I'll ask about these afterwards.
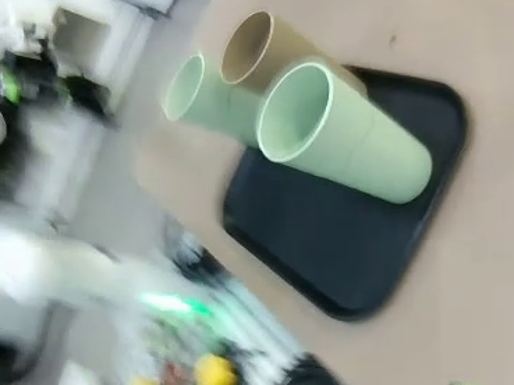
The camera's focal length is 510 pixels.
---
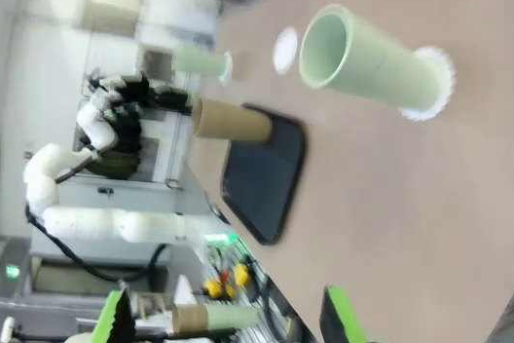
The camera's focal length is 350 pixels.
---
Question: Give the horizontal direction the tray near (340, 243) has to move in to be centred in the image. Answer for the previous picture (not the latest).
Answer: left

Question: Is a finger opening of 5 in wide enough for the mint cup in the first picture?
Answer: yes

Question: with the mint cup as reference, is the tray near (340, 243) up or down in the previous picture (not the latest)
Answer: down

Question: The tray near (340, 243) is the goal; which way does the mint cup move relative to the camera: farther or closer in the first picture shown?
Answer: farther

